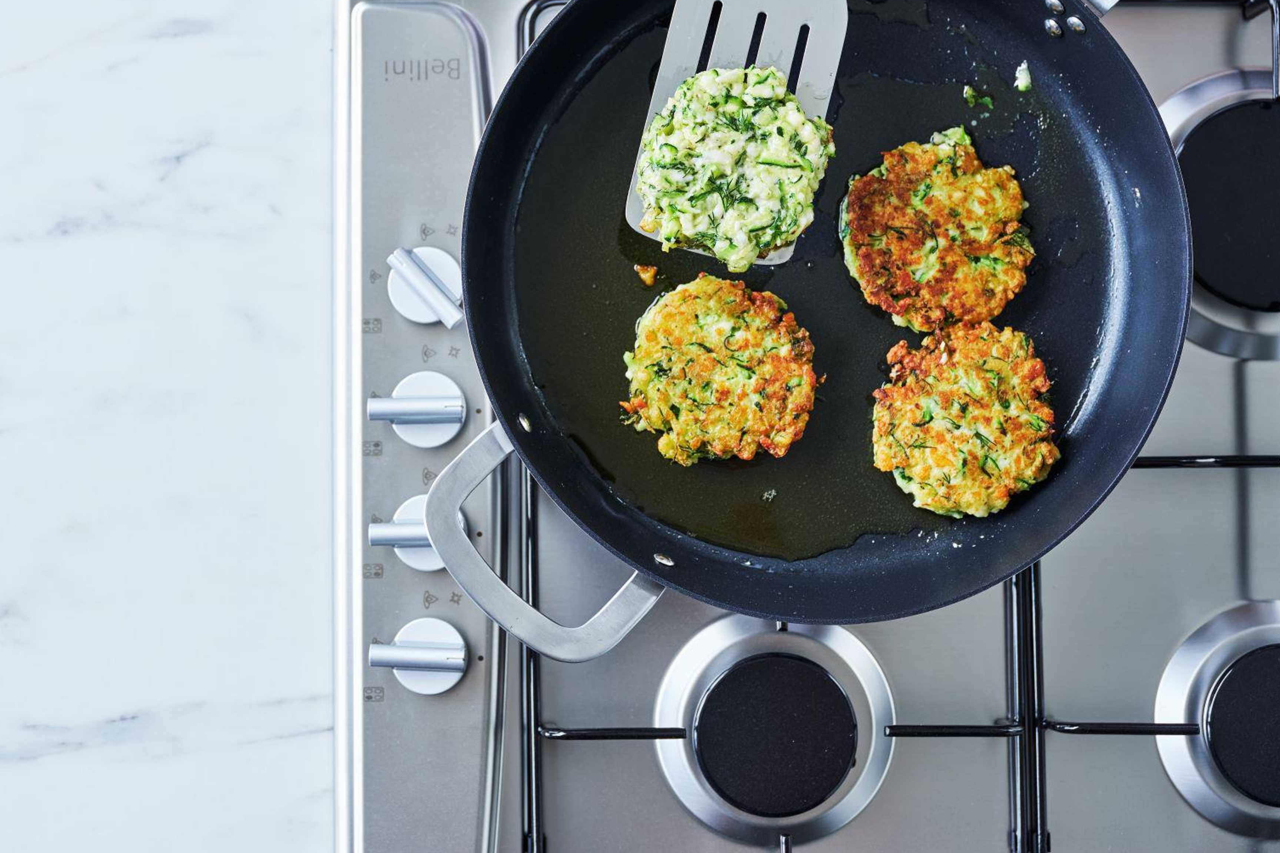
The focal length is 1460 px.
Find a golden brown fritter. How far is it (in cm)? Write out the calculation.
Pixel: (936, 234)
Edges: (878, 168), (1001, 308)
Apparent size = sqrt((1001 - 878)^2 + (308 - 168)^2) = 186 px
Physical size ≈ 8.2 cm
Depth = focal length * physical size / apparent size = 1460 * 8.2 / 186 = 64.4 cm
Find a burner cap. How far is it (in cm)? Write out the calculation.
Pixel: (775, 734)
Edges: (771, 815), (780, 653)
Apparent size = sqrt((780 - 771)^2 + (815 - 653)^2) = 162 px
Physical size ≈ 7.1 cm
Depth = focal length * physical size / apparent size = 1460 * 7.1 / 162 = 64.0 cm
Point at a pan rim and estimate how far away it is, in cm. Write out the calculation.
Pixel: (780, 564)
Edges: (620, 558), (1098, 19)
Apparent size = sqrt((1098 - 620)^2 + (558 - 19)^2) = 720 px
Physical size ≈ 30.1 cm
Depth = focal length * physical size / apparent size = 1460 * 30.1 / 720 = 61.0 cm
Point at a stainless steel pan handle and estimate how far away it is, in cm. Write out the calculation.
Pixel: (502, 593)
Edges: (434, 480), (608, 650)
Apparent size = sqrt((608 - 434)^2 + (650 - 480)^2) = 243 px
Physical size ≈ 9.8 cm
Depth = focal length * physical size / apparent size = 1460 * 9.8 / 243 = 58.9 cm
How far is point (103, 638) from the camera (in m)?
0.71
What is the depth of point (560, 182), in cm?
65.5
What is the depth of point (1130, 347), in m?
0.64
